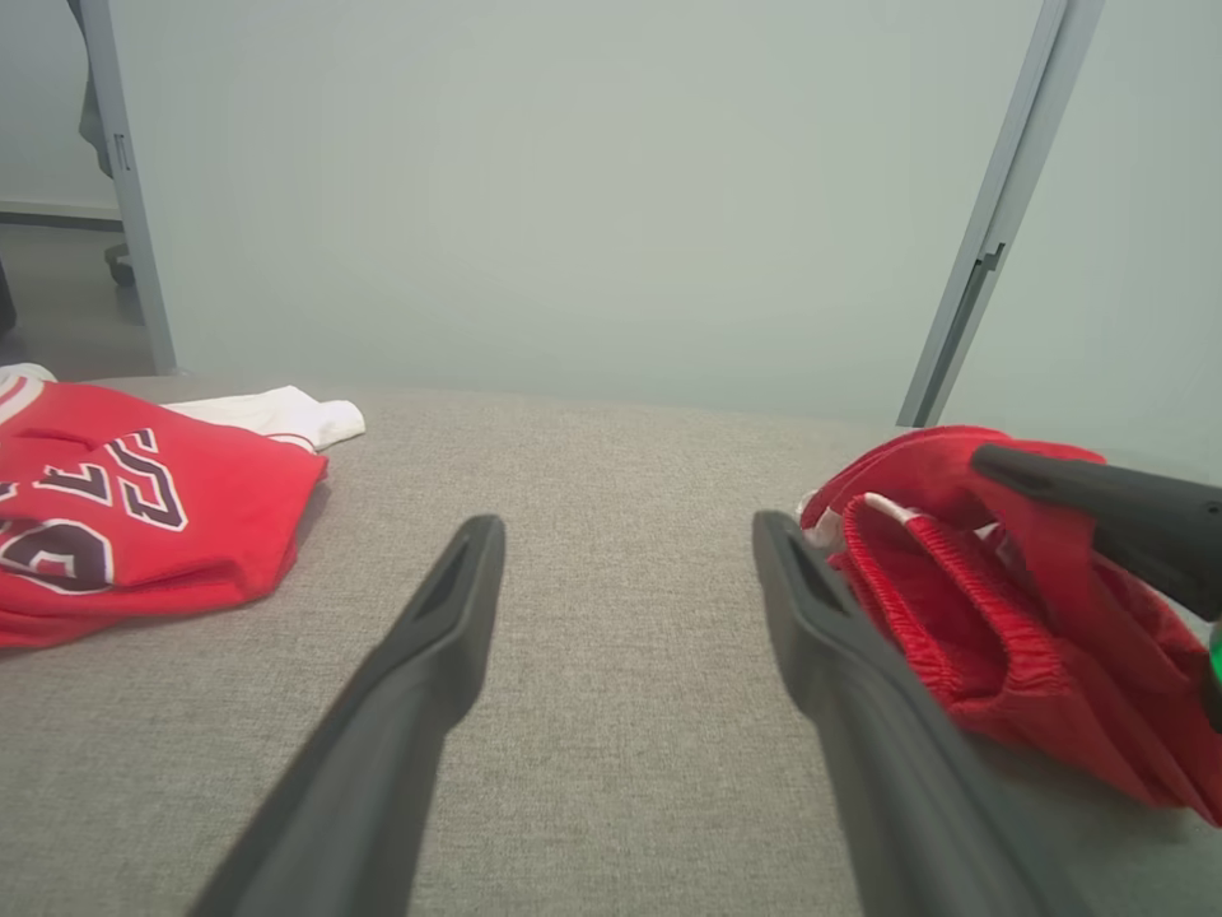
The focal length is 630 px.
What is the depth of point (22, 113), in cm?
212.5
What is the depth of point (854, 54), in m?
0.654
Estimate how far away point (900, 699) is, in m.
0.068
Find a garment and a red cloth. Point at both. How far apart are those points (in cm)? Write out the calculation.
Garment: at (54, 511), depth ≈ 22.8 cm
Red cloth: at (1060, 664), depth ≈ 19.8 cm
Offset in the image plane ≈ 36.0 cm
Depth offset = 22.8 - 19.8 = 3.0 cm
Distance = sqrt(offset in the image plane^2 + depth offset^2) = sqrt(36.0^2 + 3.0^2) = 36.1 cm
